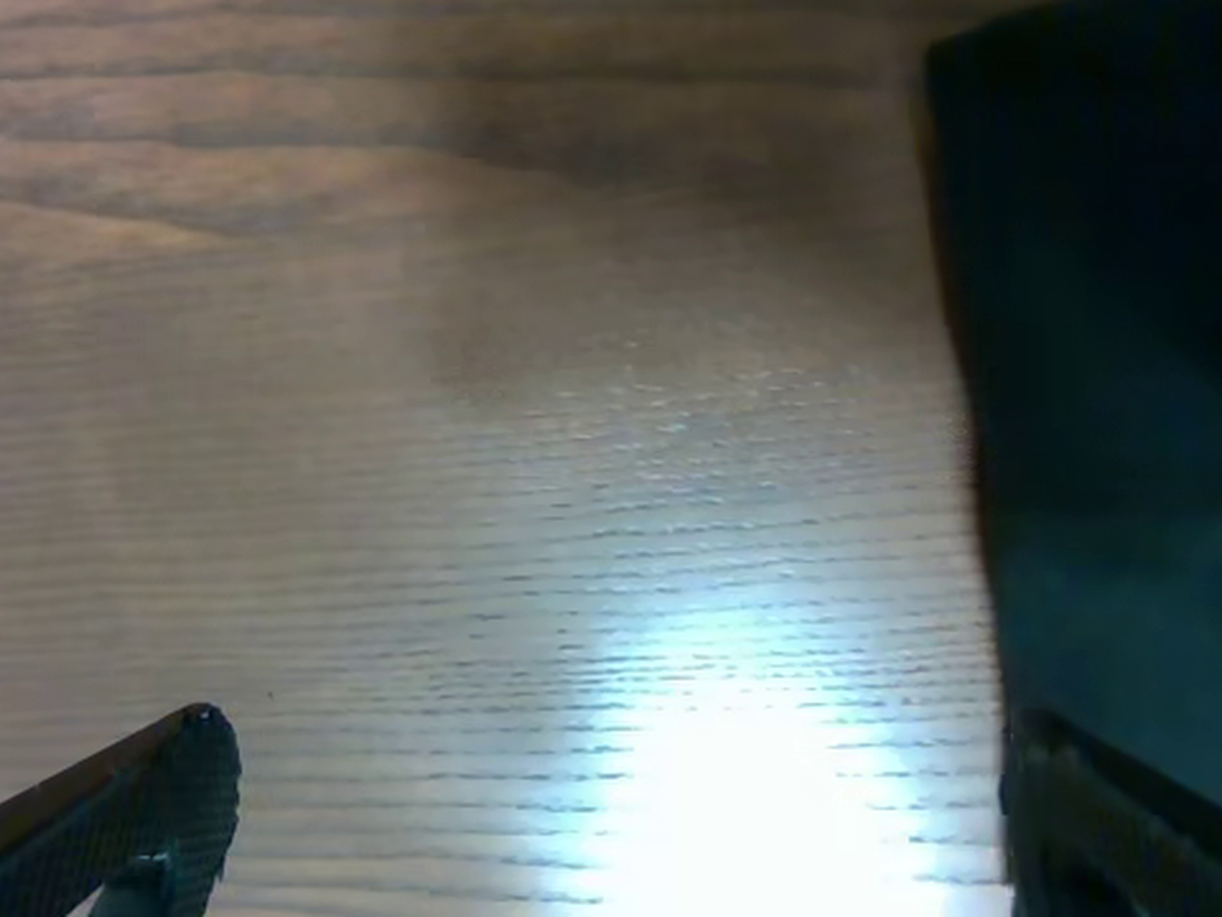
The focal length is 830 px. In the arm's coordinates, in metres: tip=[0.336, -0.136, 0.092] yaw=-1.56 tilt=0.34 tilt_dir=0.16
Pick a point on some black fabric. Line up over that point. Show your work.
Black fabric: at (1177, 138)
Going straight down, the gripper lands at: (629, 550)
Error right in the image: about 0.115 m
Error up in the image: about 0.092 m
Image right, in the arm's axes = (cos(yaw), sin(yaw)) = (cos(-1.56), sin(-1.56)) = (0.011, -1.000)
Image up, in the arm's axes = (-sin(yaw), cos(yaw)) = (1.000, 0.011)
Move = error right * image right + error up * image up = 0.115 * (0.011, -1.000) + 0.092 * (1.000, 0.011) = (0.093, -0.114) m
New position = tip + move = (0.336, -0.136) + (0.093, -0.114) = (0.429, -0.250) m
Distance to move = sqrt(0.093^2 + (-0.114)^2) = 0.147 m
Lined up already (within 0.02 m)? 0.147 >= 0.02, so no
